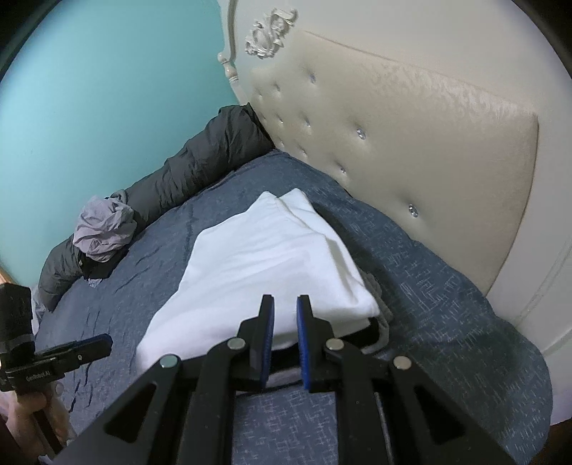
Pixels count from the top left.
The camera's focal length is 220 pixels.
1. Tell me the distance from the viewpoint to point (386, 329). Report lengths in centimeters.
17.6 centimeters
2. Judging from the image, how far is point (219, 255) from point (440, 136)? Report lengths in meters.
0.313 meters
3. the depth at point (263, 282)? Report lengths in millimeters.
174 millimeters
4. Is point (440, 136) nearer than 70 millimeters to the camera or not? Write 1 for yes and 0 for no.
0
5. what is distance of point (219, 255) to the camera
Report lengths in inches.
12.1 inches
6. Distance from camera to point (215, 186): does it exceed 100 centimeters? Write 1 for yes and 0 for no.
0
